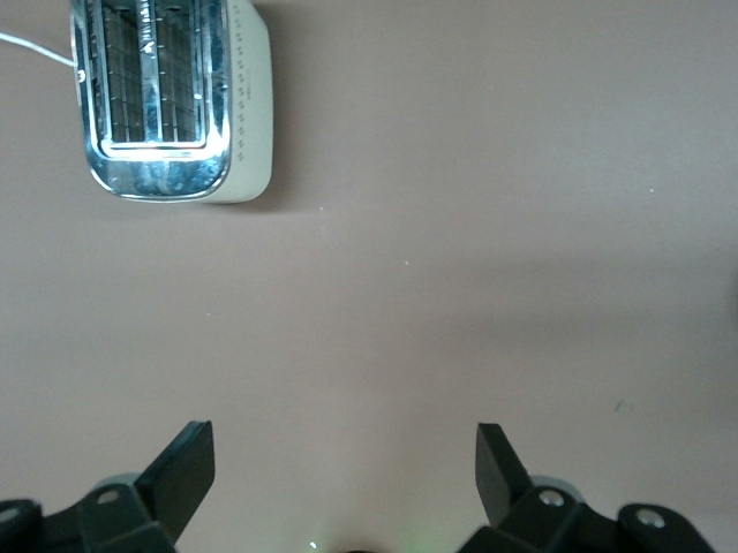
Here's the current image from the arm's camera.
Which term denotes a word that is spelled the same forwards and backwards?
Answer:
A palindrome
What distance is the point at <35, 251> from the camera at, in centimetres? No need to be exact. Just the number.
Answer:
65
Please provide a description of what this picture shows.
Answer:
The picture shows a white toaster with a shiny metallic top on a plain greyish-beige surface, with two black gripper fingers visible along the bottom edge.
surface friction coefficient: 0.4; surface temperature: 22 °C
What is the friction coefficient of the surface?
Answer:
The friction coefficient of the surface is 0.4.
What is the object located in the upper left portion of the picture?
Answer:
A white toaster
